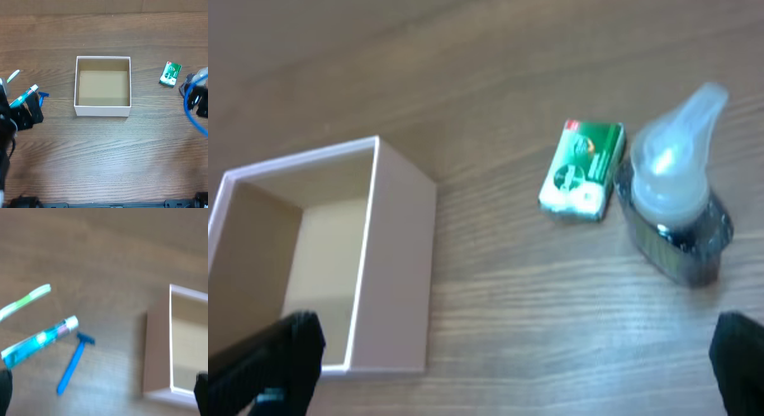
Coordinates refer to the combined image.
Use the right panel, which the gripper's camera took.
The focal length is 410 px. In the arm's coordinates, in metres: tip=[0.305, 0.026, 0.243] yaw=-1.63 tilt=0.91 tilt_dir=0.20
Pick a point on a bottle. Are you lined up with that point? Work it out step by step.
Bottle: pixel (675, 201)
Where the gripper would land if it went straight down: (618, 368)
Offset right in the picture ≈ 0.050 m
Offset up in the picture ≈ 0.078 m
Picture right, in the arm's axes = (cos(yaw), sin(yaw)) = (cos(-1.63), sin(-1.63)) = (-0.059, -0.998)
Picture up, in the arm's axes = (-sin(yaw), cos(yaw)) = (0.998, -0.059)
Move = offset right × picture right + offset up × picture up = 0.050 × (-0.059, -0.998) + 0.078 × (0.998, -0.059) = (0.075, -0.055) m
Target = tip + move = (0.305, 0.026) + (0.075, -0.055) = (0.380, -0.029) m
Length of the move = √(0.075² + (-0.055)²) = 0.093 m
Lined up (within 0.02 m)? 0.093 ≥ 0.02, so no
